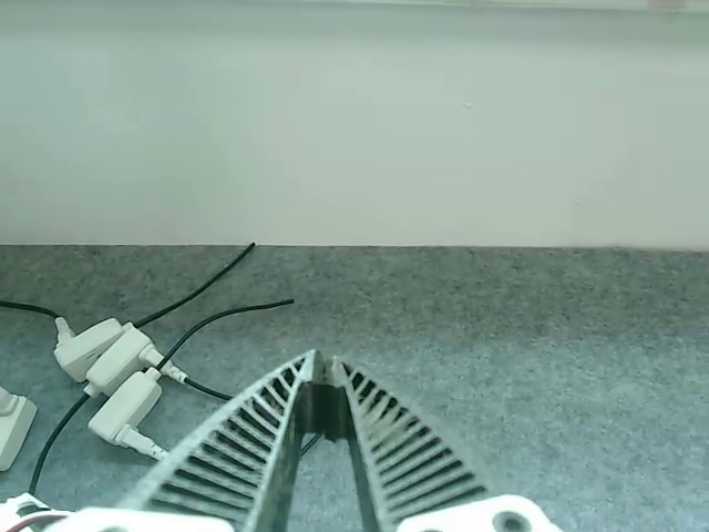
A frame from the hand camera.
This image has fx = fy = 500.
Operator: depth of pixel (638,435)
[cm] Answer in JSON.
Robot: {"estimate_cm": 37.7}
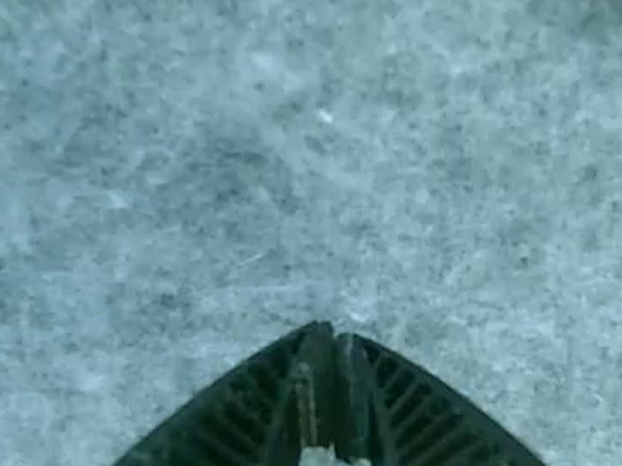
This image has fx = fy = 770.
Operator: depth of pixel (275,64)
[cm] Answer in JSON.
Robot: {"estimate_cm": 11.7}
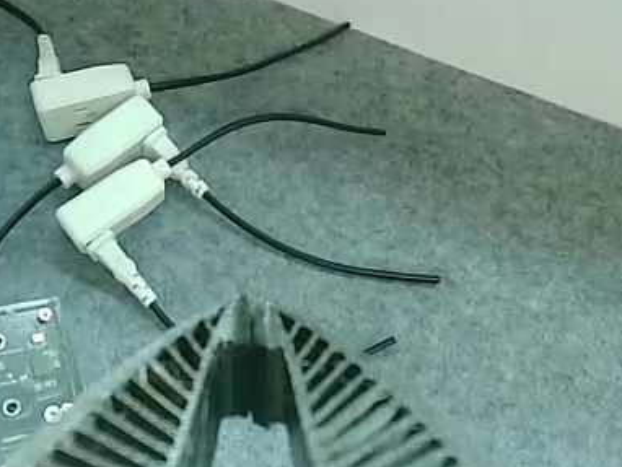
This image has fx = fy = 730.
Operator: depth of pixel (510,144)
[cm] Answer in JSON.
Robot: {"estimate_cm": 41.4}
